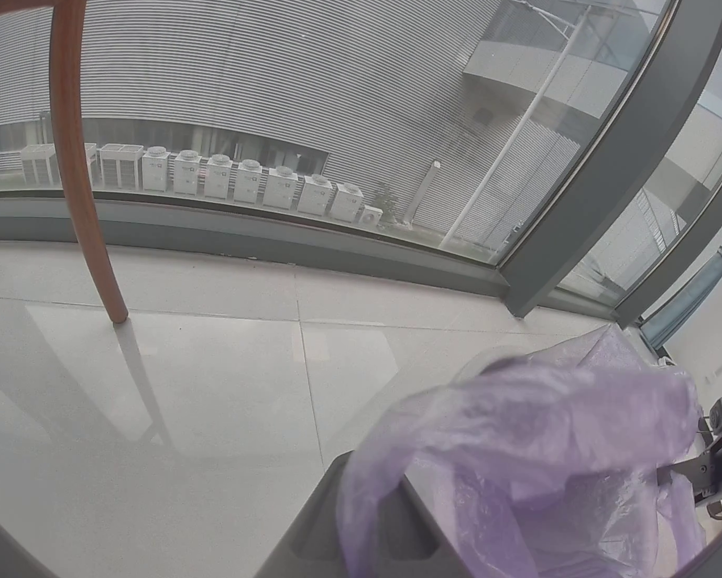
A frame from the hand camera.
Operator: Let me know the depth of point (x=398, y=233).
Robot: about 0.632 m
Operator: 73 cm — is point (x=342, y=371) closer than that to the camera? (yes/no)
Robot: yes
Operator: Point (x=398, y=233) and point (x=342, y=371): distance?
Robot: about 0.372 m
